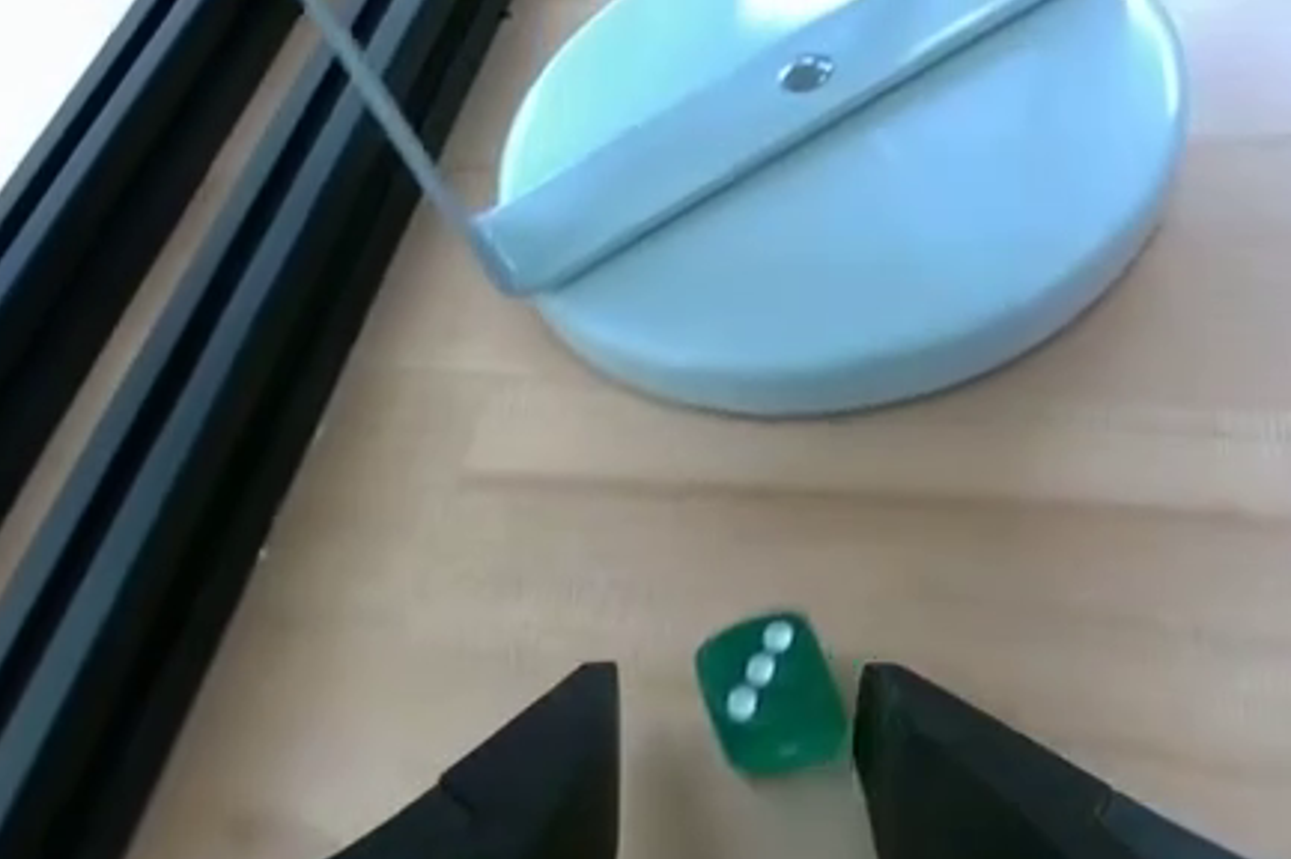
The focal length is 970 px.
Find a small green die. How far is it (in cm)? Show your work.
Pixel: (770, 699)
Edge pixels: (745, 619), (796, 771)
Size in the image = √((796 − 745)² + (771 − 619)²) = 160 px
True size ≈ 1.9 cm
Depth = focal length × true size / size in the image = 970 × 1.9 / 160 = 11.5 cm
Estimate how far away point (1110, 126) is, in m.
0.127
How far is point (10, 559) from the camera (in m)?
0.147
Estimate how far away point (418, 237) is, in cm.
16.2
